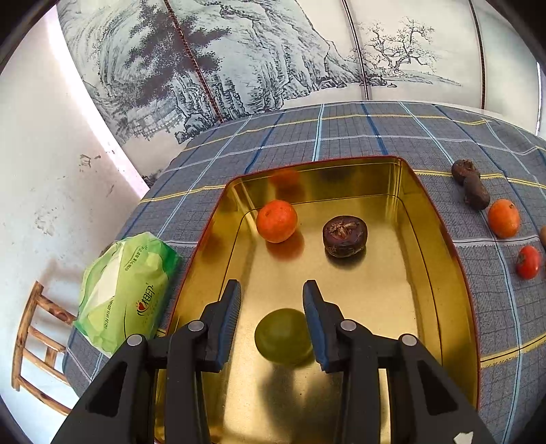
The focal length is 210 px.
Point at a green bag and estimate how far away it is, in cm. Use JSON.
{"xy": [122, 293], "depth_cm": 14.1}
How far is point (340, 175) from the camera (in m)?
0.190
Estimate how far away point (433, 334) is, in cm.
9.9
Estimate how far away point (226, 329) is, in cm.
8.0
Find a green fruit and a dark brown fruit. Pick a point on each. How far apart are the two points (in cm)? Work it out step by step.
Green fruit: pixel (281, 335), depth ≈ 10.8 cm
Dark brown fruit: pixel (344, 233), depth ≈ 15.7 cm
Offset across the image ≈ 7.6 cm
Depth offset = 15.7 - 10.8 = 4.9 cm
Straight-line distance = √(offset across the image² + depth offset²) = √(7.6² + 4.9²) = 9.0 cm
